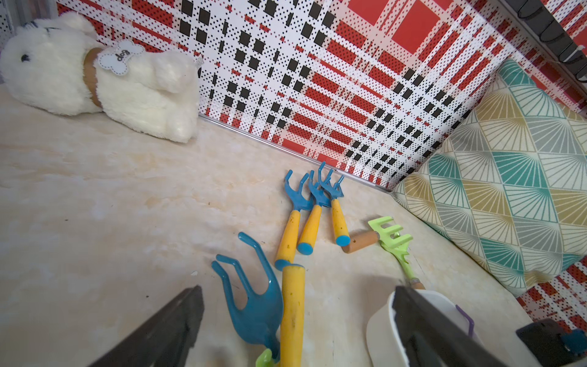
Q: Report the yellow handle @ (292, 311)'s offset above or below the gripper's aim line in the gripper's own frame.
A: down 11 centimeters
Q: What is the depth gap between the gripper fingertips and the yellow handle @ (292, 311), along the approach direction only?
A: 6 centimeters
